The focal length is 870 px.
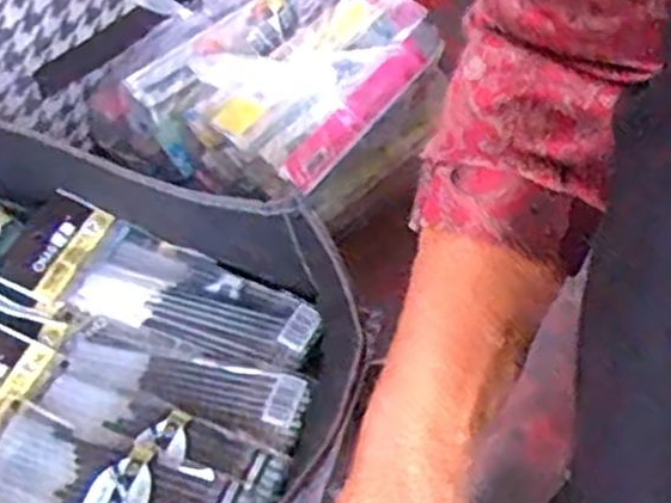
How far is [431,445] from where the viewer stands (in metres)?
0.28

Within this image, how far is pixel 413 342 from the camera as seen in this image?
0.30 meters

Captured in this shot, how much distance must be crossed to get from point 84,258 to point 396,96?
0.22 meters

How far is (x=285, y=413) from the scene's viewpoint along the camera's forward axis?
468 millimetres

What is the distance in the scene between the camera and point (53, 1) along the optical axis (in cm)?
55.5

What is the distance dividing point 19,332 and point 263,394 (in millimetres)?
138

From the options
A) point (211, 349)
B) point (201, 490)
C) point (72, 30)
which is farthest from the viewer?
point (72, 30)

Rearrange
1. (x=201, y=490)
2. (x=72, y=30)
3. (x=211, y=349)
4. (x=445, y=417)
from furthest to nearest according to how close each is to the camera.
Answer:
(x=72, y=30)
(x=211, y=349)
(x=201, y=490)
(x=445, y=417)

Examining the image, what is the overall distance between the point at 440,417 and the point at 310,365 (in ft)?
0.73

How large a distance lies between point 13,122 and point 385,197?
249 millimetres

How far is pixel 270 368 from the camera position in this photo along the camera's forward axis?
19.37 inches

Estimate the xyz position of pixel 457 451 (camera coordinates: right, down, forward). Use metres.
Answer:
(0.040, 0.065, 0.284)

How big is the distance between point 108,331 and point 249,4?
26.3 centimetres

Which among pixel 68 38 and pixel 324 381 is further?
pixel 68 38

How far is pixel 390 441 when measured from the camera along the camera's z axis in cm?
28.3

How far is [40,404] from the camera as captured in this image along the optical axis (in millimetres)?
476

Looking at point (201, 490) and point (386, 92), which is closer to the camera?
point (201, 490)

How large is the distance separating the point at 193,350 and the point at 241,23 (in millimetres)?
245

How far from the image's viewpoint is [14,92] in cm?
57.5

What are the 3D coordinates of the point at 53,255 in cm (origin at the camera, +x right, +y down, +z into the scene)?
(-16.1, 0.1, 52.6)

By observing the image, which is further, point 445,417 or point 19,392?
point 19,392

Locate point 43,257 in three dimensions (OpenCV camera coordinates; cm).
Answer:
(-16.6, 0.2, 52.6)

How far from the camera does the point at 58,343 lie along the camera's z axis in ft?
1.64
